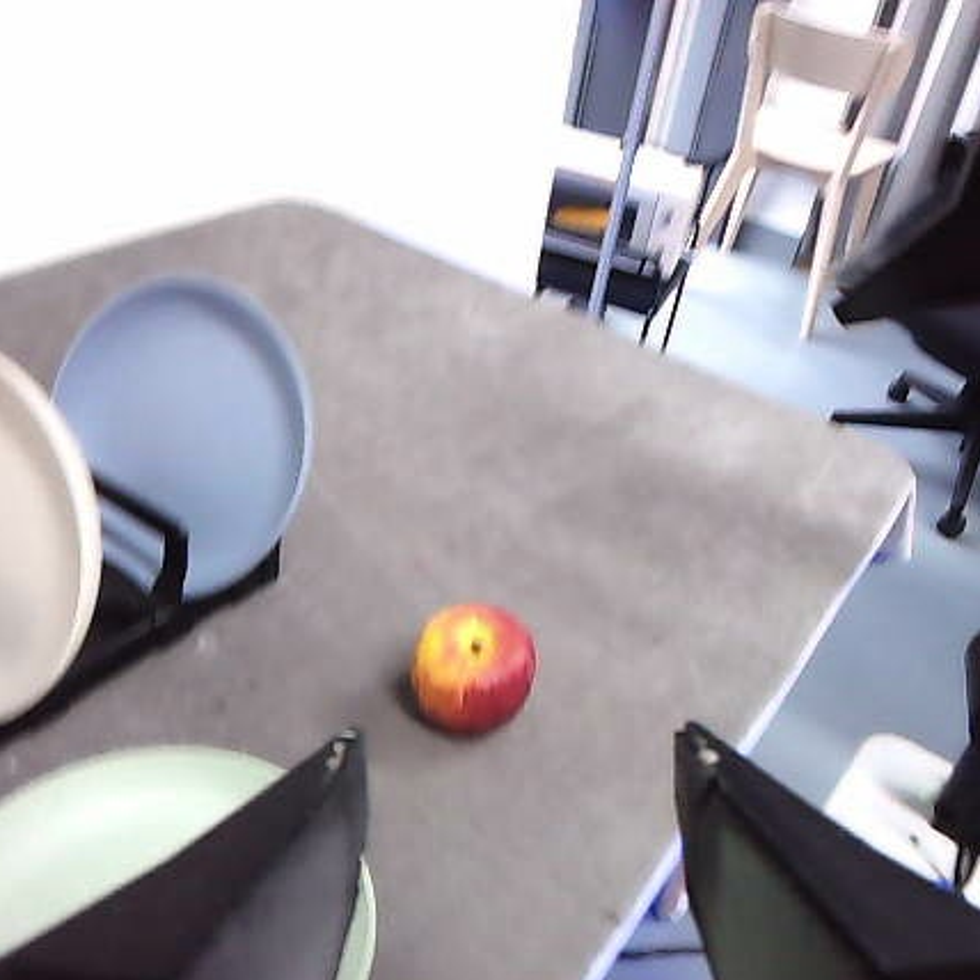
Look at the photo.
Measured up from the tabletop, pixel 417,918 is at 0 inches.
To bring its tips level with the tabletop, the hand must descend 14 inches.
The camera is 18 inches above the tabletop.
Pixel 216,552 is 2 inches above the tabletop.
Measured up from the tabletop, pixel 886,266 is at 13 inches.
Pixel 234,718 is 0 inches above the tabletop.
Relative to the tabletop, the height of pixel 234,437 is 4 inches.
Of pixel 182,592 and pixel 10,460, pixel 10,460 is higher.
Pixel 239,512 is 3 inches above the tabletop.
